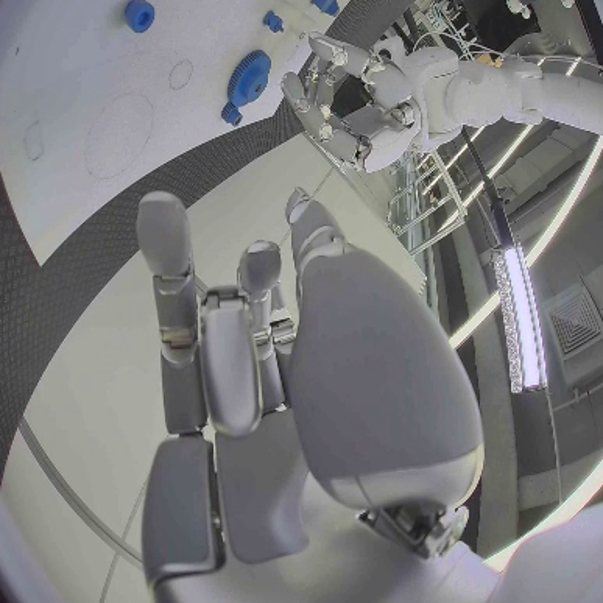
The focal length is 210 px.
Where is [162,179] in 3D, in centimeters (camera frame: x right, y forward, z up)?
(-16.8, 20.5, 11.1)

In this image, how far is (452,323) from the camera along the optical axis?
2214 millimetres

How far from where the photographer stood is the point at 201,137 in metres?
0.207

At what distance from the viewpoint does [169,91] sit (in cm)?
11.9

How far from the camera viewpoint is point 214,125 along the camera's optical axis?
0.209 meters

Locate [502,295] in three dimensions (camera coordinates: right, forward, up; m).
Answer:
(0.617, 0.461, 0.002)

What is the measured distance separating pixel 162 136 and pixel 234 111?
8.8cm

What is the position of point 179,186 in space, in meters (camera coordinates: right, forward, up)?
(-0.171, 0.247, 0.122)

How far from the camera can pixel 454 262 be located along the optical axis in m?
2.464

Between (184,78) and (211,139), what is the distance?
0.105 m

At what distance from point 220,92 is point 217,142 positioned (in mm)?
86

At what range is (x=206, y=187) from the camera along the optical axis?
0.321 meters

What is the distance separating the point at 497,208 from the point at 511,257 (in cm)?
15.0

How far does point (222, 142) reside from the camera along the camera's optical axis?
0.261m

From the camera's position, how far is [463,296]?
7.190 ft

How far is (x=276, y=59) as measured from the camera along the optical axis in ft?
0.627
